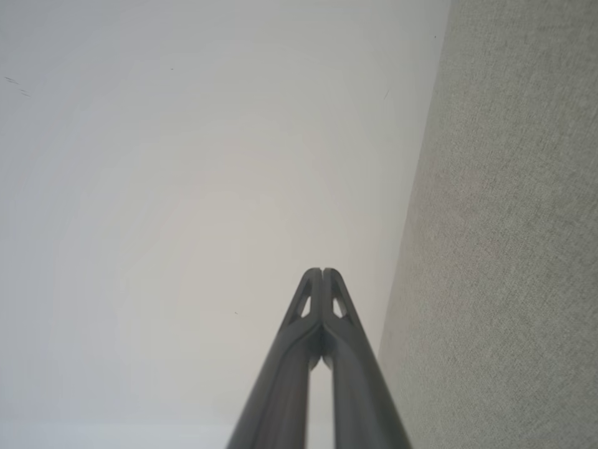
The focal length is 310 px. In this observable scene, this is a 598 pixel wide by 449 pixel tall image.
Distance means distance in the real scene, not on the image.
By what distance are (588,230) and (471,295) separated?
4.29 inches

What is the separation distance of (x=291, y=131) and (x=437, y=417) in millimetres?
421

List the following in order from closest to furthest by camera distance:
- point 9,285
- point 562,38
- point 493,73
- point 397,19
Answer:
point 562,38, point 493,73, point 397,19, point 9,285

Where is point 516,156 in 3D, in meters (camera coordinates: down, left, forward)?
(-0.042, -0.133, 0.178)

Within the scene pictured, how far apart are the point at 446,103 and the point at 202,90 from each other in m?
0.354

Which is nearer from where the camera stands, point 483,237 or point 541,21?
point 541,21

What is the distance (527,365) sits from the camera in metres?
0.167

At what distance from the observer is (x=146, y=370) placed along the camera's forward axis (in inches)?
26.30

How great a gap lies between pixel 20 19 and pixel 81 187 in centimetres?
24.5

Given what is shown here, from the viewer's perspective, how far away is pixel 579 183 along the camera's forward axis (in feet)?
0.441

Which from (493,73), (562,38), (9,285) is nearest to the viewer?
(562,38)

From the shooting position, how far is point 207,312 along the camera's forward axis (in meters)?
0.620

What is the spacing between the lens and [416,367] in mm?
345

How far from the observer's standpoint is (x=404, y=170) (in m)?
0.521

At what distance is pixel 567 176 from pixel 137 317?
0.683 m

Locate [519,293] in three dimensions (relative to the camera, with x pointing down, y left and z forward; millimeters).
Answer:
(41, -132, 174)

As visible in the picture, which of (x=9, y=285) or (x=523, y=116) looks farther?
(x=9, y=285)

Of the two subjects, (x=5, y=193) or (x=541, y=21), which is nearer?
(x=541, y=21)

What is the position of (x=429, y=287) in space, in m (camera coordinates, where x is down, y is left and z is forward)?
(0.065, -0.134, 0.309)

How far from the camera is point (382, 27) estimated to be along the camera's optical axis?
443 millimetres

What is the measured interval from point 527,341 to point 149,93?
537 millimetres

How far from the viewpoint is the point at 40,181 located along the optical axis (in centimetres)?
51.5

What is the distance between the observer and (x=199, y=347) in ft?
2.139
